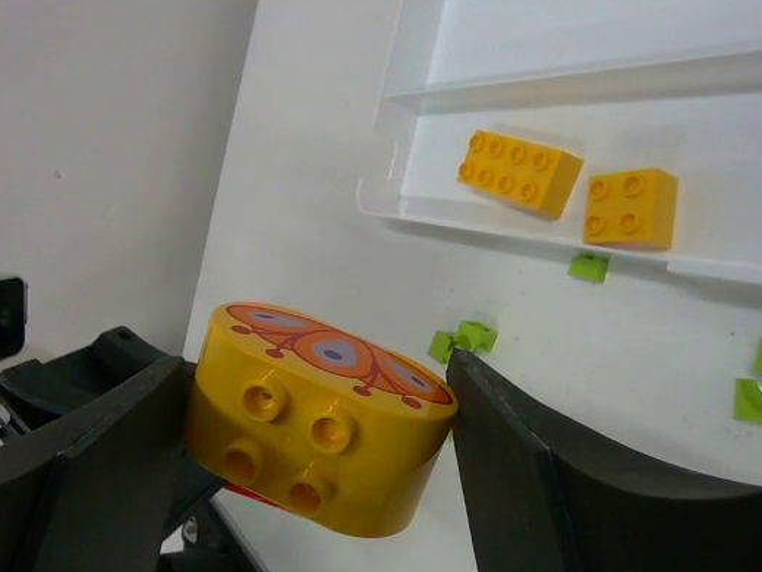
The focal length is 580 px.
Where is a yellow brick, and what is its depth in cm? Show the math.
Position in the image: (534, 176)
Edges: (507, 202), (530, 143)
Size in pixels = sqrt((530 - 507)**2 + (202 - 143)**2) = 63 px
Actual size ~ 3.2 cm
Depth = focal length * actual size / size in pixels = 580 * 3.2 / 63 = 29.5 cm
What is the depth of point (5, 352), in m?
0.281
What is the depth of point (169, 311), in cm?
77.5
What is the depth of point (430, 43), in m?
0.394
